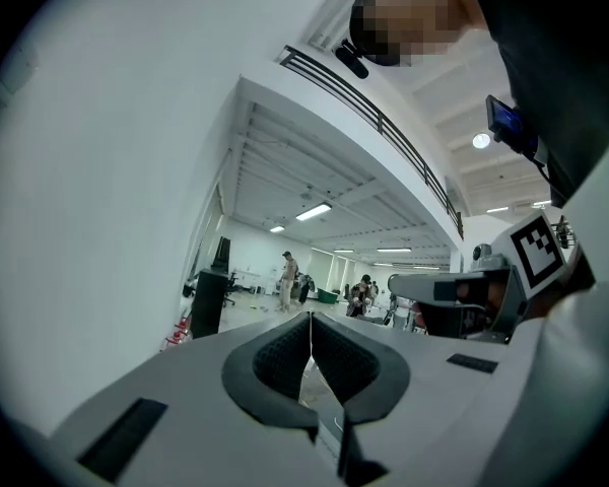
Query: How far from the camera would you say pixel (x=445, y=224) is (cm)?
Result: Estimated at 239 cm.
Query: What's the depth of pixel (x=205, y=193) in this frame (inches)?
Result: I'd estimate 62 in.
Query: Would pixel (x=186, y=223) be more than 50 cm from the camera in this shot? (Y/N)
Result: Y.
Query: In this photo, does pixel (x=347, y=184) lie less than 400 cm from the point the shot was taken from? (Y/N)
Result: Y.
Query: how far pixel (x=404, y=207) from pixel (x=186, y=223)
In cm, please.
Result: Straight line: 330 cm.
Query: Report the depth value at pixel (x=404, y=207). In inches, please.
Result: Depth: 99 in.
